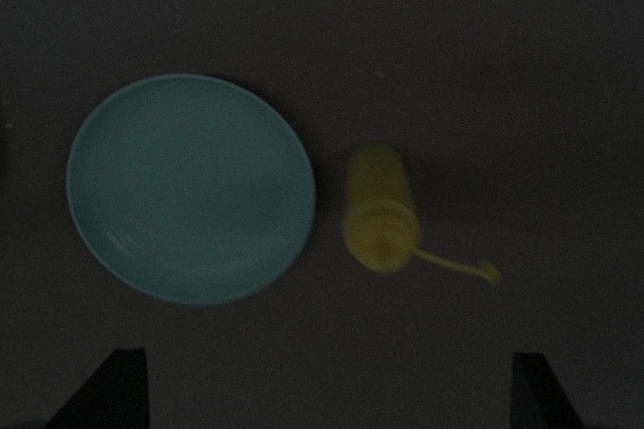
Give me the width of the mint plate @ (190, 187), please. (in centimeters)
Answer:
Somewhere near 20.0 cm.
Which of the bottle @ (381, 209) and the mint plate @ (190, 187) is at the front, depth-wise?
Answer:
It looks like the bottle is nearer.
